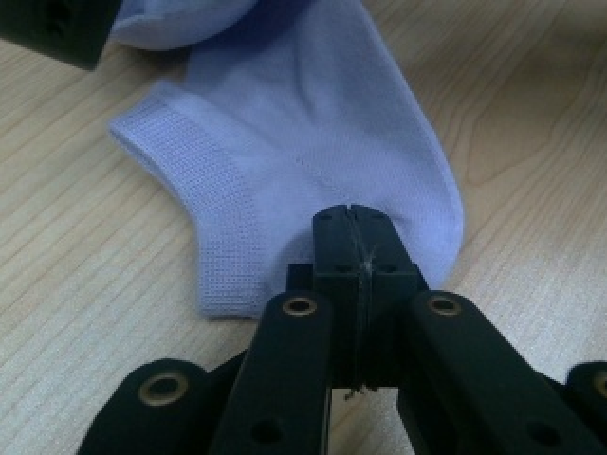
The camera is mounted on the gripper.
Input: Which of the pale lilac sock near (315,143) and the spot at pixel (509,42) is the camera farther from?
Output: The spot at pixel (509,42)
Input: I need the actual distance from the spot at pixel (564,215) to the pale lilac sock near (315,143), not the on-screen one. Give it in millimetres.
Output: 80 millimetres
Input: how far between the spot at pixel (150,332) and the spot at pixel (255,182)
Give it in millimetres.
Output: 48 millimetres
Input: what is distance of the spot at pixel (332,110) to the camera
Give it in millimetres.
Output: 123 millimetres
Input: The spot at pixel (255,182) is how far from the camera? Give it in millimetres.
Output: 107 millimetres
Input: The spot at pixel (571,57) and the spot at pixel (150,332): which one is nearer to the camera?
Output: The spot at pixel (150,332)
